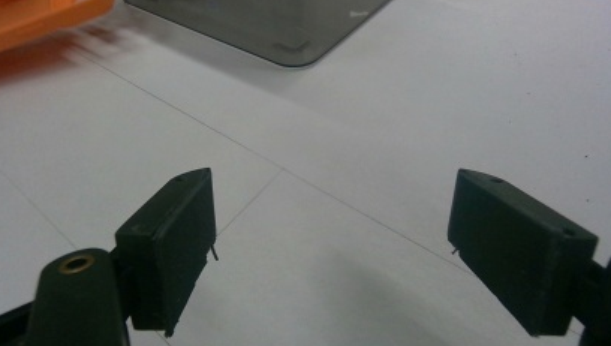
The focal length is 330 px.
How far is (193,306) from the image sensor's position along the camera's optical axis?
0.437 feet

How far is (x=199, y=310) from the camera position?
0.433ft

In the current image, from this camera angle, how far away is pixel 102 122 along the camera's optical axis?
0.672 ft

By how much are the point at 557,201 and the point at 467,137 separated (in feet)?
0.175

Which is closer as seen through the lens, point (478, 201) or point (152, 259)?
point (152, 259)

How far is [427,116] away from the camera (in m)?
0.197

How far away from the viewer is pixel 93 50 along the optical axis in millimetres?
257

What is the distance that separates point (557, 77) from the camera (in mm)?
216

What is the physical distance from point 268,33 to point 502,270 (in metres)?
0.204

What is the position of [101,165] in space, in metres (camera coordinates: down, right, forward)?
(-0.004, -0.116, 0.183)

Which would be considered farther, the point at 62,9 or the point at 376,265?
the point at 62,9

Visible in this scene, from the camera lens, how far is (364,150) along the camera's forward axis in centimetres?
18.2

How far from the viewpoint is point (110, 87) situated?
0.227 metres

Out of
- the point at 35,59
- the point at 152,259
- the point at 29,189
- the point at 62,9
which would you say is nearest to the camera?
the point at 152,259

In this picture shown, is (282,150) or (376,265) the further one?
(282,150)

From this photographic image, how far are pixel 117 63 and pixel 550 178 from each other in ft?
0.960

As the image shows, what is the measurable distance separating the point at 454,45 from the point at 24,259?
0.958ft

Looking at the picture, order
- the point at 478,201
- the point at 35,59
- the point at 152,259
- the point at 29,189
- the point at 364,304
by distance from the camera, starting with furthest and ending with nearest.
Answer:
the point at 35,59 → the point at 29,189 → the point at 364,304 → the point at 478,201 → the point at 152,259

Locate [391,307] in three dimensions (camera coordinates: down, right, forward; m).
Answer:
(0.054, 0.035, 0.131)

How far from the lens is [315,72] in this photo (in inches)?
8.92

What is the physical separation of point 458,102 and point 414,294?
128 millimetres

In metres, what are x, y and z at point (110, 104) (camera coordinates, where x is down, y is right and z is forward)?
(-0.046, -0.131, 0.215)
